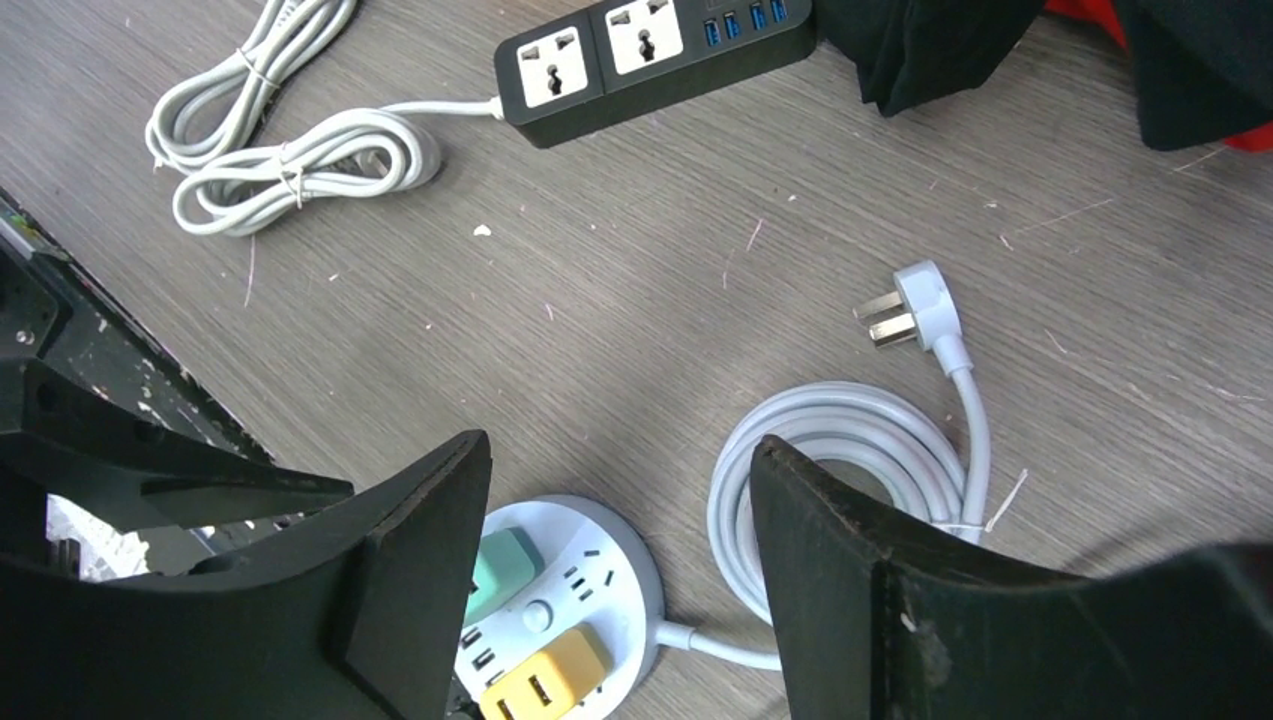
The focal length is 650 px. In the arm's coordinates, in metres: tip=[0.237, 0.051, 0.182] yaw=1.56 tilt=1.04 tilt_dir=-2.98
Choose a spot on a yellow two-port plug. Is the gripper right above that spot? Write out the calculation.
Yellow two-port plug: pixel (545, 686)
Spot straight below the gripper: (718, 451)
Offset right in the image ≈ -0.063 m
Offset up in the image ≈ -0.092 m
Image right, in the arm's axes = (cos(yaw), sin(yaw)) = (cos(1.56), sin(1.56)) = (0.011, 1.000)
Image up, in the arm's axes = (-sin(yaw), cos(yaw)) = (-1.000, 0.011)
Move = offset right × image right + offset up × image up = -0.063 × (0.011, 1.000) + (-0.092) × (-1.000, 0.011) = (0.091, -0.064) m
Goal = tip + move = (0.237, 0.051) + (0.091, -0.064) = (0.328, -0.013) m
Distance to move = √(0.091² + (-0.064)²) = 0.111 m
Lined up (within 0.02 m)? 0.111 ≥ 0.02, so no
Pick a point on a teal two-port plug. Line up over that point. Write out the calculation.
Teal two-port plug: pixel (506, 569)
Spot straight below the gripper: (718, 451)
Offset right in the image ≈ -0.086 m
Offset up in the image ≈ -0.049 m
Image right, in the arm's axes = (cos(yaw), sin(yaw)) = (cos(1.56), sin(1.56)) = (0.011, 1.000)
Image up, in the arm's axes = (-sin(yaw), cos(yaw)) = (-1.000, 0.011)
Move = offset right × image right + offset up × image up = -0.086 × (0.011, 1.000) + (-0.049) × (-1.000, 0.011) = (0.048, -0.087) m
Goal = tip + move = (0.237, 0.051) + (0.048, -0.087) = (0.285, -0.036) m
Distance to move = √(0.048² + (-0.087)²) = 0.099 m
Lined up to begin with (within 0.02 m)? 0.099 ≥ 0.02, so no
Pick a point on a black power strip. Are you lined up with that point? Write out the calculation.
Black power strip: pixel (620, 59)
Spot straight below the gripper: (718, 451)
Offset right in the image ≈ -0.040 m
Offset up in the image ≈ 0.190 m
Image right, in the arm's axes = (cos(yaw), sin(yaw)) = (cos(1.56), sin(1.56)) = (0.011, 1.000)
Image up, in the arm's axes = (-sin(yaw), cos(yaw)) = (-1.000, 0.011)
Move = offset right × image right + offset up × image up = -0.040 × (0.011, 1.000) + 0.190 × (-1.000, 0.011) = (-0.190, -0.038) m
Goal = tip + move = (0.237, 0.051) + (-0.190, -0.038) = (0.047, 0.013) m
Distance to move = √((-0.190)² + (-0.038)²) = 0.194 m
Lined up (within 0.02 m)? 0.194 ≥ 0.02, so no
